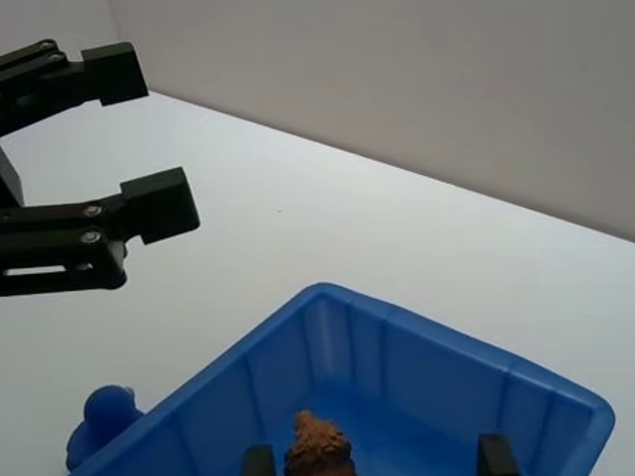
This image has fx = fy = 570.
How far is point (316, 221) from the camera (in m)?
0.523
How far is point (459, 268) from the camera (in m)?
0.461
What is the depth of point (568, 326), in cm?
40.5
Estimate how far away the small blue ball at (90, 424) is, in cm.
32.7
